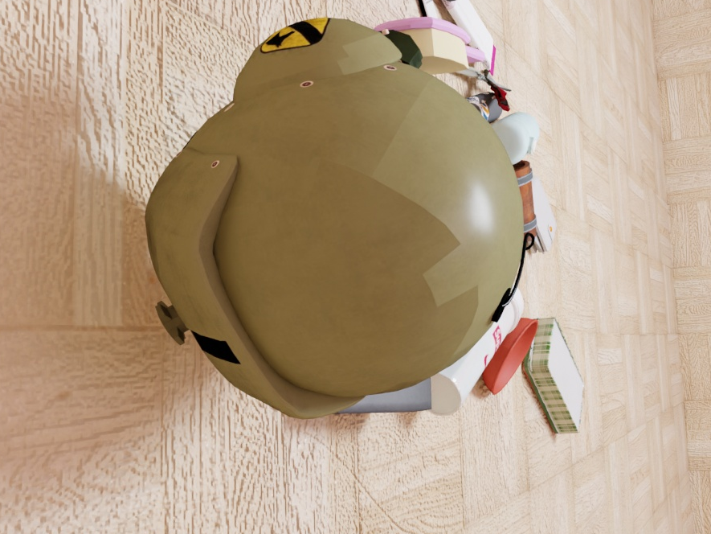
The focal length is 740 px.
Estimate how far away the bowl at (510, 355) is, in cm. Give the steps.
Edge pixels: (536, 319), (490, 392)
Actual size across the view ≈ 12.2 cm
Size in pixels = √((536 − 490)² + (392 − 319)²) = 86 px
Depth = focal length × actual size ÷ size in pixels = 740 × 12.2 ÷ 86 = 105.0 cm
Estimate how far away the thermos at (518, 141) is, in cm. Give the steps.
Edge pixels: (509, 114), (530, 153)
Actual size across the view ≈ 6.7 cm
Size in pixels = √((530 − 509)² + (153 − 114)²) = 44 px
Depth = focal length × actual size ÷ size in pixels = 740 × 6.7 ÷ 44 = 112.7 cm
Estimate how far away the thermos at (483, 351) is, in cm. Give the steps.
Edge pixels: (517, 290), (431, 412)
Actual size across the view ≈ 18.3 cm
Size in pixels = √((517 − 431)² + (412 − 290)²) = 149 px
Depth = focal length × actual size ÷ size in pixels = 740 × 18.3 ÷ 149 = 90.9 cm
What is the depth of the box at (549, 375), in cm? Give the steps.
Edge pixels: (535, 332), (578, 429)
Actual size across the view ≈ 18.4 cm
Size in pixels = √((578 − 535)² + (429 − 332)²) = 106 px
Depth = focal length × actual size ÷ size in pixels = 740 × 18.4 ÷ 106 = 128.5 cm
